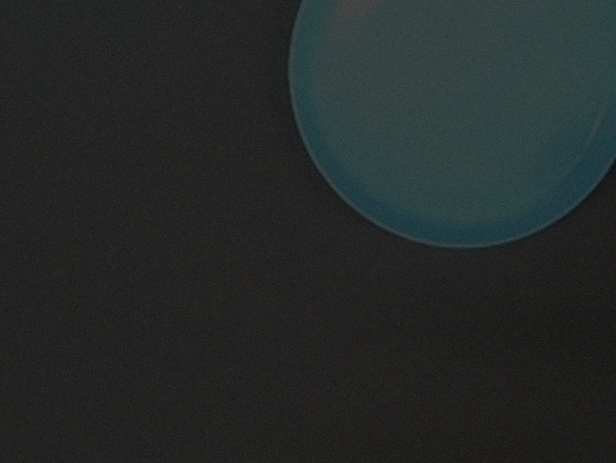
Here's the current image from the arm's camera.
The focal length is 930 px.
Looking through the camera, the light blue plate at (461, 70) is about 50 centimeters away.
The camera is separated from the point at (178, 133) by 53 centimeters.
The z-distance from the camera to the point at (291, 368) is 55 centimeters.
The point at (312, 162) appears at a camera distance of 53 centimeters.
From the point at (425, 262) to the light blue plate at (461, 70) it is 11 centimeters.
